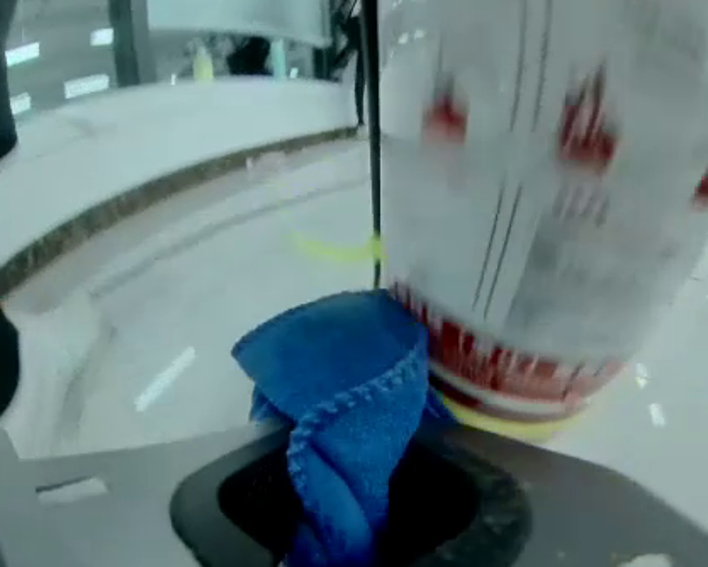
Tell me the distance from the viewpoint to the spot at pixel (297, 140). In centimetres, please. Roughly is fine. Just the number.

128

What's the camera's distance to the spot at pixel (218, 85), in centimetres? Roughly is fine. Just the number.

81

Could you tell me how far apart the spot at pixel (287, 136) and the spot at pixel (282, 67) really are, in centimetres? Roughly is fine. Just the number.

37

Let me know the depth of the spot at pixel (146, 187). In centimetres, please. Roughly is fine. Just the number.

68

Do you think the spot at pixel (282, 67) or the spot at pixel (306, 141) is closer to the camera?

spot at pixel (282, 67)

